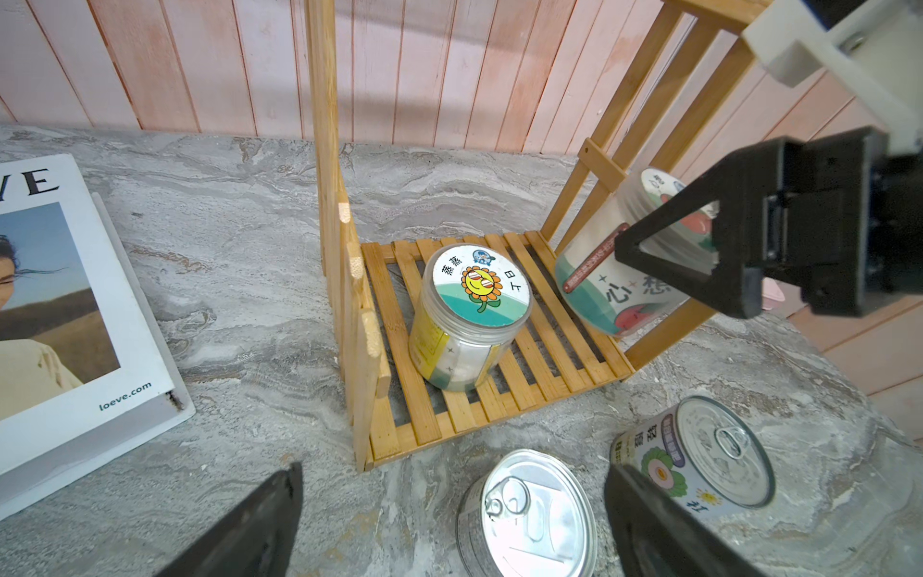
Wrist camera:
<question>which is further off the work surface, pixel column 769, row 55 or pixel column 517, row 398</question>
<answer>Pixel column 769, row 55</answer>
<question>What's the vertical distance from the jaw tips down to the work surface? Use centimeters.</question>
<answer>17 centimeters</answer>
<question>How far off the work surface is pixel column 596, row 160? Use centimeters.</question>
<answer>14 centimeters</answer>
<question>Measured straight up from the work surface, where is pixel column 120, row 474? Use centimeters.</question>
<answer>0 centimeters</answer>
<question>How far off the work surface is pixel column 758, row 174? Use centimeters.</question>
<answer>24 centimeters</answer>
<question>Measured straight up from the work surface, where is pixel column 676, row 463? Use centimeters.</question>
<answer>7 centimeters</answer>
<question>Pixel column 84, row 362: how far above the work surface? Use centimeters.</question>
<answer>4 centimeters</answer>
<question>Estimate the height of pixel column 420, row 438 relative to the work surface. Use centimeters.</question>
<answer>2 centimeters</answer>
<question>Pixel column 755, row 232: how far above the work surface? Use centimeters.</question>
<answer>22 centimeters</answer>
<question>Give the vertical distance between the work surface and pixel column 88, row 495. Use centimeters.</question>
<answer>0 centimeters</answer>
